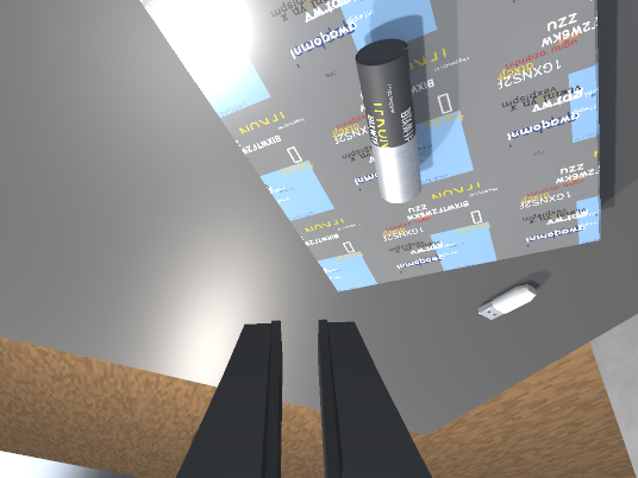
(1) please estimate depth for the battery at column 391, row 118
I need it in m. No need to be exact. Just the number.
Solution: 0.17
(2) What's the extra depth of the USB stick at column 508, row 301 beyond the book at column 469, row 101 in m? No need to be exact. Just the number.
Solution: 0.11
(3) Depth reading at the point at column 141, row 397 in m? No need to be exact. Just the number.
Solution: 2.52
